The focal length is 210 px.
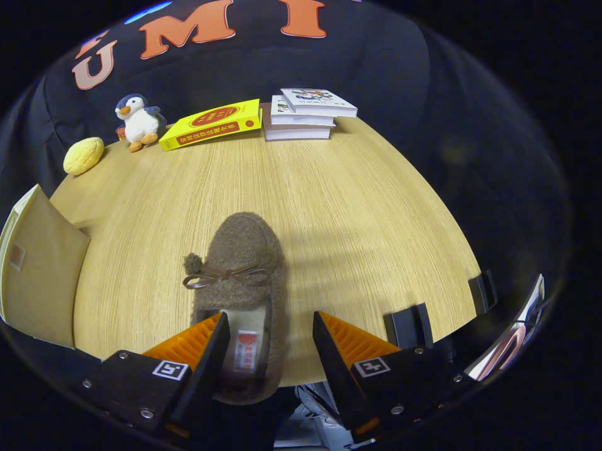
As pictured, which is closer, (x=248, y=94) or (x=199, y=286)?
(x=199, y=286)

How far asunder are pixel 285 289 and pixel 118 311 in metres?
0.24

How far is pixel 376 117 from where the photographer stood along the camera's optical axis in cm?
66.2

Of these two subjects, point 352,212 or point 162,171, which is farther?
point 162,171

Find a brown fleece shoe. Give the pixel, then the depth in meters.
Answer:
[241, 275], 0.164 meters

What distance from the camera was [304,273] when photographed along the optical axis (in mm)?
240

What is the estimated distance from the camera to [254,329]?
0.450 ft

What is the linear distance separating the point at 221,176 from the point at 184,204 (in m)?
0.09

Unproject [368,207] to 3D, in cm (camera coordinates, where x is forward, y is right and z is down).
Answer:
(30.8, 10.6, -3.2)

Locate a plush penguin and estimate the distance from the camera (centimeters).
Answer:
(138,122), 38.1 centimeters

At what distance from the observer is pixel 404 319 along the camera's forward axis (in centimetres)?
18.8

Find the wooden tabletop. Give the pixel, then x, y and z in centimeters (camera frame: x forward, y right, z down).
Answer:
[350,207], at (30.7, 7.6, -3.2)

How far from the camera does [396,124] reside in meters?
0.68

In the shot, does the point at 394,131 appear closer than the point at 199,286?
No

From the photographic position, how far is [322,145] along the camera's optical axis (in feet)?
1.35

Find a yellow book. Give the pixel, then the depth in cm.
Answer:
(212,123), 38.3 cm

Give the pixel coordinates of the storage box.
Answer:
[39, 269]

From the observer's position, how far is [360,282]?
0.24 meters

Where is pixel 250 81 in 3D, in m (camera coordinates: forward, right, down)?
(0.523, -0.143, -0.571)

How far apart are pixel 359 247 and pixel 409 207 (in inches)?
5.40

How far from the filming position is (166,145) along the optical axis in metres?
0.39

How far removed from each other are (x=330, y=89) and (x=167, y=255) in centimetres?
74.2
